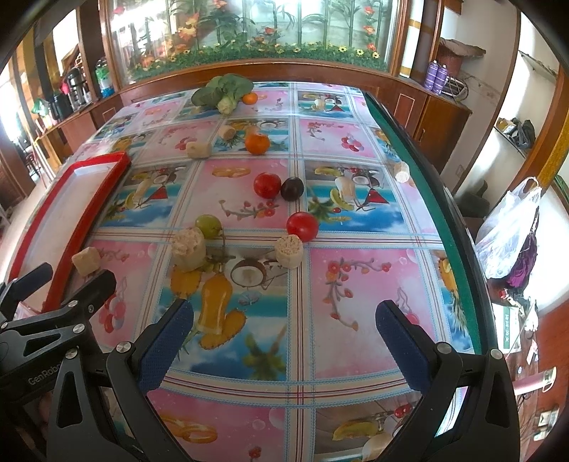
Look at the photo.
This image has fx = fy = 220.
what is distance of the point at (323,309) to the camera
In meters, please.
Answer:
0.178
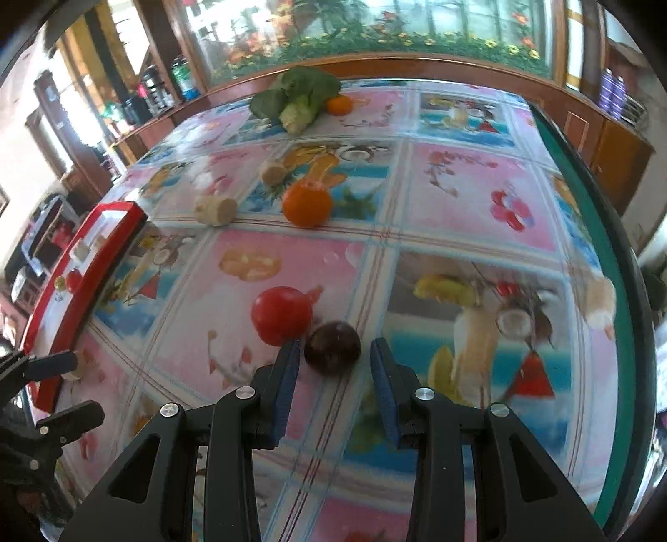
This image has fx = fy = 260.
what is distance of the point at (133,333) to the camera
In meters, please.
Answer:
0.162
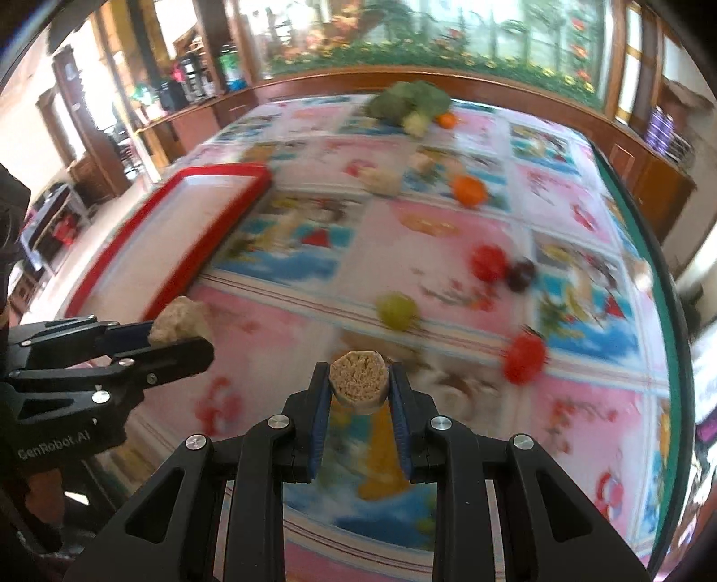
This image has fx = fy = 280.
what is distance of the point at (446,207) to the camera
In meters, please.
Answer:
0.250
